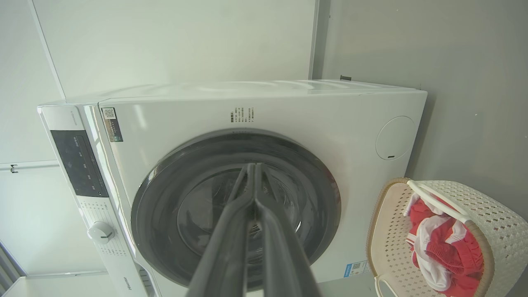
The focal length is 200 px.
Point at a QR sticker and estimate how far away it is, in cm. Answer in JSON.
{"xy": [112, 123], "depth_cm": 38.2}
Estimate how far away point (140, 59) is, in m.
0.855
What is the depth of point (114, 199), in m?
0.475
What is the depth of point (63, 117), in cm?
38.6
